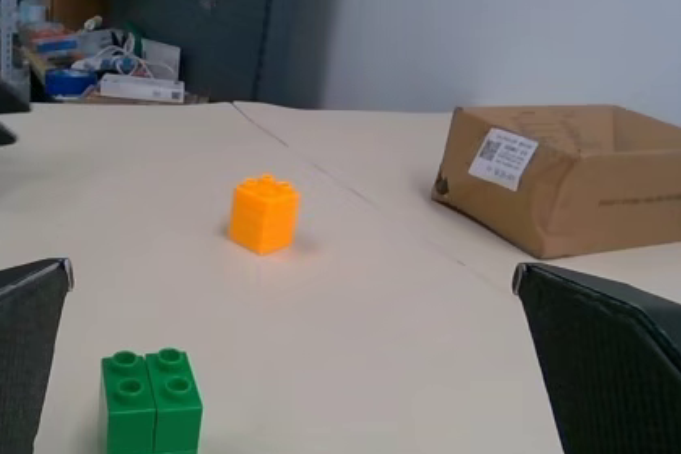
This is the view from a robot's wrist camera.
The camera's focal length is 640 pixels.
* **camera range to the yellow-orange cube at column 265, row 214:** 0.401 metres.
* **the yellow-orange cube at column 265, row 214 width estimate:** 0.042 metres.
